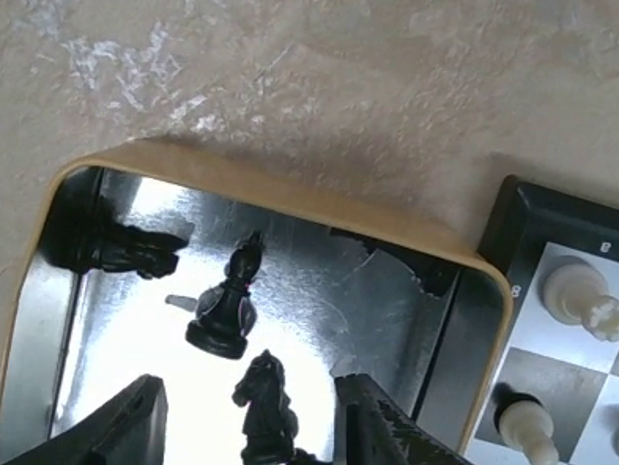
Relative to the camera, the spot at (81, 141) sits at a depth of 20 cm.
The range from the camera to the spot at (437, 237) is 18 cm.
Measured in 3D, the distance from the spot at (268, 407) to the spot at (252, 262) is 5 cm.
The photo places the spot at (276, 215) at a depth of 21 cm.
The z-distance from the camera to the spot at (252, 262) is 21 cm.
The spot at (437, 237) and the spot at (81, 141) sit about 11 cm from each other.
